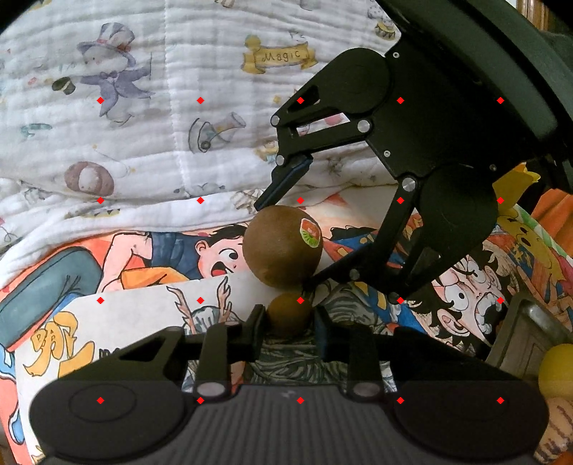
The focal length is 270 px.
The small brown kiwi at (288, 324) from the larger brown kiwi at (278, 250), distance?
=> The small brown kiwi at (288, 324) and the larger brown kiwi at (278, 250) sit about 4.6 cm from each other.
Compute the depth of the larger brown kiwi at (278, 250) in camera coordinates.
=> Looking through the camera, the larger brown kiwi at (278, 250) is about 16.5 cm away.
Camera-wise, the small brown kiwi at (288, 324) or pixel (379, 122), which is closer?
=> Measured from the camera, the closer of the small brown kiwi at (288, 324) and pixel (379, 122) is pixel (379, 122).
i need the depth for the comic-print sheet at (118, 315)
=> Measured from the camera, the comic-print sheet at (118, 315) is 13.7 cm away.
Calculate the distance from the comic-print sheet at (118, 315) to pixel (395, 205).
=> The estimated distance from pixel (395, 205) to the comic-print sheet at (118, 315) is 17.4 cm.
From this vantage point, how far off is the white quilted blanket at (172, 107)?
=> The white quilted blanket at (172, 107) sits 15.1 cm from the camera.
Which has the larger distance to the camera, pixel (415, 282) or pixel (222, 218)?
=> Seen from the camera, of pixel (415, 282) and pixel (222, 218) the further one is pixel (222, 218).
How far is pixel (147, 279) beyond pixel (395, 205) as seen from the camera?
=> Depth-wise, pixel (147, 279) exceeds pixel (395, 205) by 3.4 cm.
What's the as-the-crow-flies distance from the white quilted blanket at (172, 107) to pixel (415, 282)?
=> The distance separating the white quilted blanket at (172, 107) and pixel (415, 282) is roughly 18.8 cm.
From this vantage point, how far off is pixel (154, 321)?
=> Pixel (154, 321) has a depth from the camera of 14.4 cm.
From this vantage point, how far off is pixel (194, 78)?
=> Relative to the camera, pixel (194, 78) sits at a depth of 14.5 cm.
